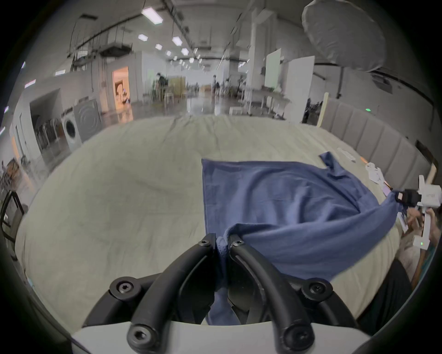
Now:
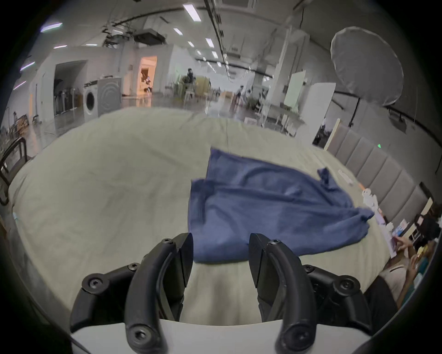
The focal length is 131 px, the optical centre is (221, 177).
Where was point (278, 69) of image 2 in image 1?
[252, 53]
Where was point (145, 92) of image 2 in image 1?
[124, 104]
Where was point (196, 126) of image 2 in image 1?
[180, 134]
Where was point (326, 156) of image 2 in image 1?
[323, 135]
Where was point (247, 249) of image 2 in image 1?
hidden
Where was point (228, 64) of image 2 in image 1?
[200, 58]
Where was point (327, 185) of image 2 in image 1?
[334, 172]
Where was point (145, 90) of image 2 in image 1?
[123, 102]
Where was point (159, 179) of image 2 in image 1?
[152, 219]
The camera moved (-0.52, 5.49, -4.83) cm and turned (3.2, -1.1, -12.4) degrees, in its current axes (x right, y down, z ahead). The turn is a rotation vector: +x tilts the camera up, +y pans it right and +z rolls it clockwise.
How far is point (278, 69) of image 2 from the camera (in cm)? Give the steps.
Same point in image 1: (252, 53)
Lens distortion: too large to triangulate
Depth by eye ≈ 417.7 cm
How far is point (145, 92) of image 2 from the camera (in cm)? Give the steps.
Same point in image 1: (124, 104)
Lens distortion: too large to triangulate
Depth by eye ≈ 527.5 cm
